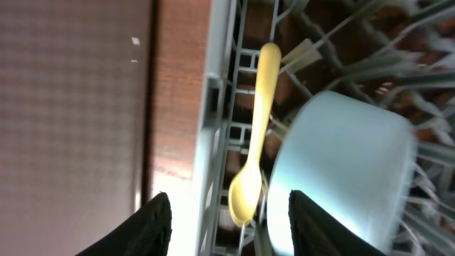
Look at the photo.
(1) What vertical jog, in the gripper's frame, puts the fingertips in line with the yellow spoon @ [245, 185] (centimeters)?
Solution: 6.0 cm down
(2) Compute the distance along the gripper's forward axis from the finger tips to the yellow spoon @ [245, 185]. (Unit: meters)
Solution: 0.091 m
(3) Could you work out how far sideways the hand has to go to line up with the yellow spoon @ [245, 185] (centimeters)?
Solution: 1.7 cm to the right
